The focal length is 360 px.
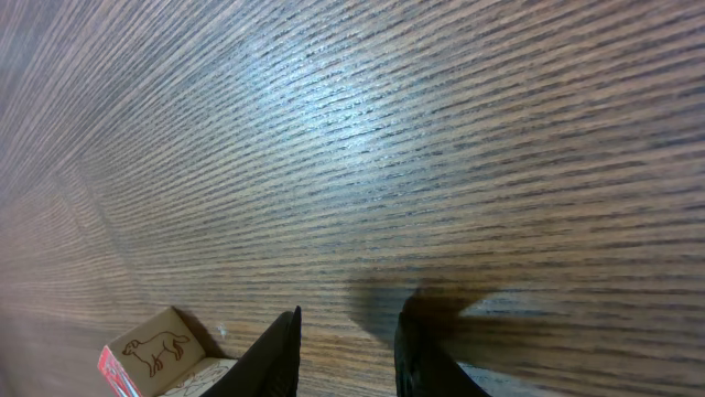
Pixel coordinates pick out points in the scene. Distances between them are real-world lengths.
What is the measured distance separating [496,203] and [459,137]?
15mm

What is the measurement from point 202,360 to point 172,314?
0.03 m

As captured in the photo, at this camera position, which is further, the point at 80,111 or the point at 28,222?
the point at 28,222

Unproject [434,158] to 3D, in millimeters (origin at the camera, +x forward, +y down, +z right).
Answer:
(76, -8, 18)

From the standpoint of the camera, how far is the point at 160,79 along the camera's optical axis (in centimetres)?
11.7

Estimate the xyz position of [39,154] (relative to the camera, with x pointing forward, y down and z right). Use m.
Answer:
(0.197, -0.024, -0.173)

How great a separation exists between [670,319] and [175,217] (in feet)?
0.49

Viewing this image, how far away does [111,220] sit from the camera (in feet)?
0.57

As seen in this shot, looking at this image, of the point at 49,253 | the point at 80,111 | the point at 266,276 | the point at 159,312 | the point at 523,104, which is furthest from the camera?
the point at 49,253

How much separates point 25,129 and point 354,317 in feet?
0.70

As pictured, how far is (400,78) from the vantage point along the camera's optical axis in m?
0.07

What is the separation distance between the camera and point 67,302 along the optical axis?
26.0 centimetres

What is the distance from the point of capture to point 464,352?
8.8cm

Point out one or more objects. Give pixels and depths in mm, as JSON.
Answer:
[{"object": "dog-printed cube", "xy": [155, 347], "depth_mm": 151}]

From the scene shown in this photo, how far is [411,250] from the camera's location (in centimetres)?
8.7

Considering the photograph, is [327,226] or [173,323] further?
[173,323]

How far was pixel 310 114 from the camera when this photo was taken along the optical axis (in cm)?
9.0

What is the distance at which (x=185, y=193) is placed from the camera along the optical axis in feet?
0.43
